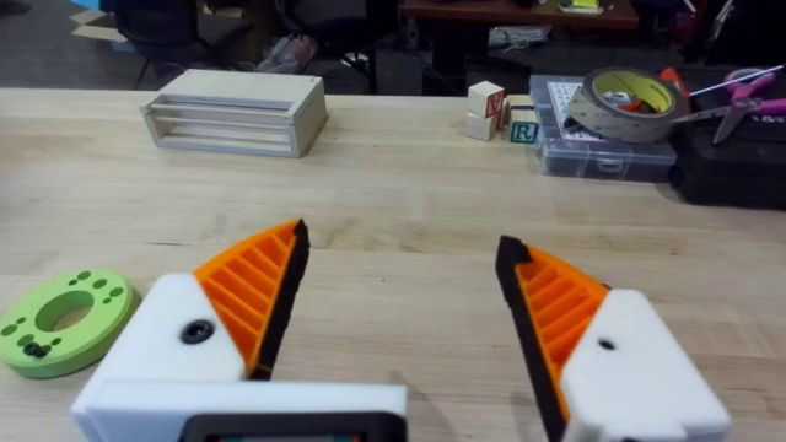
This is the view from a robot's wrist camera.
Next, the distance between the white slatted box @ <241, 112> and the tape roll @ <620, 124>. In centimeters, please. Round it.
41
